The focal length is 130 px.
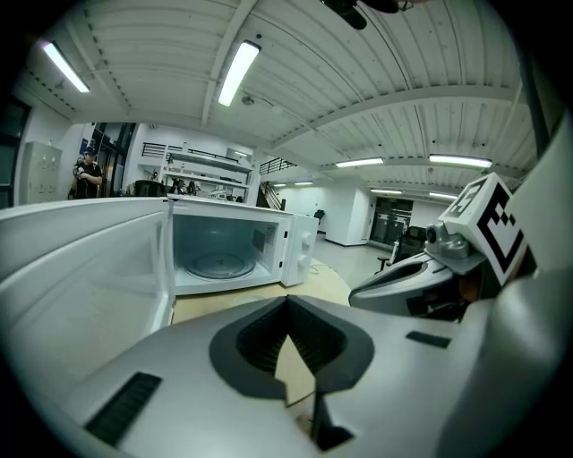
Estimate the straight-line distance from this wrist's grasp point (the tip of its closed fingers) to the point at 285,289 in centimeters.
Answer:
36.9

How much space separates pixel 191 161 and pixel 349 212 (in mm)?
5321

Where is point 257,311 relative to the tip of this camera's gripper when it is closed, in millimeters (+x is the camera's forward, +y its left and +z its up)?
(-34, 25, 4)

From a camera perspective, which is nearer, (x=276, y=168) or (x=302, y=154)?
(x=302, y=154)

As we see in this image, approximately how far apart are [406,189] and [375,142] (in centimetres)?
303.0

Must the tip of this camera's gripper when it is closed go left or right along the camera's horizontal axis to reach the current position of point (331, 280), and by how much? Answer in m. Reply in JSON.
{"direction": "right", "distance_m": 0.201}

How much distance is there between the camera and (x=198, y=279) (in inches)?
12.76

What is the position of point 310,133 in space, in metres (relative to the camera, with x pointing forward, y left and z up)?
(2.637, -0.570, 2.215)

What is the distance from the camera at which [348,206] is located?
497.4 cm

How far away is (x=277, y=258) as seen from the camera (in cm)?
43.6

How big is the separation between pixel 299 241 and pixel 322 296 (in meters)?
0.213

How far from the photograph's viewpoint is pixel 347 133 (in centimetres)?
239.7

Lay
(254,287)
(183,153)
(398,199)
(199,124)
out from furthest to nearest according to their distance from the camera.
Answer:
(398,199), (199,124), (183,153), (254,287)

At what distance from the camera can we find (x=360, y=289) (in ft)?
0.425

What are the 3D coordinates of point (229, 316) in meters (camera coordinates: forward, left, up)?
(0.068, 0.032, -0.049)

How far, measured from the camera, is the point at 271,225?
1.457ft

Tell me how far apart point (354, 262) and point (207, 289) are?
12.379 feet

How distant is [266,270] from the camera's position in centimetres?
45.7

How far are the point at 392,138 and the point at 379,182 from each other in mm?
3152

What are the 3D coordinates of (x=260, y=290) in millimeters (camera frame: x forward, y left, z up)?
(417, 78, -192)

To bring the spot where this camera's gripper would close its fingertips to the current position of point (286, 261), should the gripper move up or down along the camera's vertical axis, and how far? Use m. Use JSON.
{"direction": "down", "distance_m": 0.047}

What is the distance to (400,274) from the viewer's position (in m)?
0.123

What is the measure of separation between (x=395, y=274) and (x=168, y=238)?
39.9cm

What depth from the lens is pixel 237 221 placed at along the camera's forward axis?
0.589 metres

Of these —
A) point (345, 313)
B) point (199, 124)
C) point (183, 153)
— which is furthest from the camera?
point (199, 124)

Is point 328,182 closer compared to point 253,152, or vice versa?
point 253,152

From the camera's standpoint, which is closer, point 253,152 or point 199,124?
point 199,124
